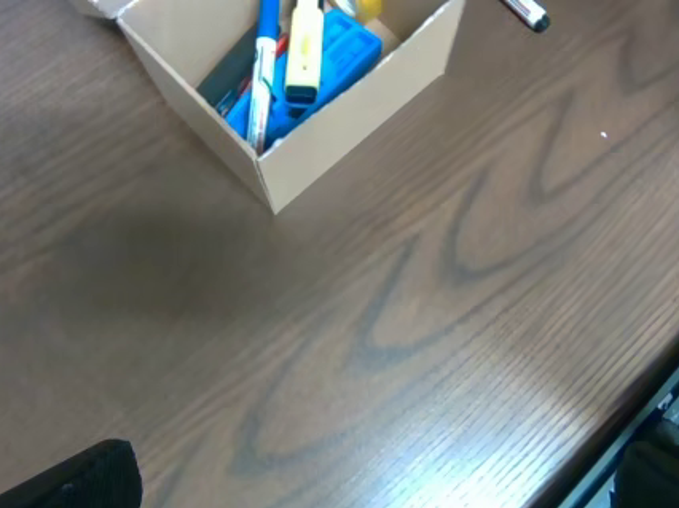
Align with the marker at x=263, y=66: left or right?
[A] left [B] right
A
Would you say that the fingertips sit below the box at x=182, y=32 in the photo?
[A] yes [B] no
A
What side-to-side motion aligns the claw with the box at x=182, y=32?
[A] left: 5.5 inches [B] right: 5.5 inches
A
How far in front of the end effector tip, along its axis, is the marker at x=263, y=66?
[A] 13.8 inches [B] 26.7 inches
A
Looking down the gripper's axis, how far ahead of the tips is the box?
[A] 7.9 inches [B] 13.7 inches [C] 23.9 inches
B
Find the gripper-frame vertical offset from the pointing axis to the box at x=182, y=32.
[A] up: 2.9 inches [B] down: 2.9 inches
A
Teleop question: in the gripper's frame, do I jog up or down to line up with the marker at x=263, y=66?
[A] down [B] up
B
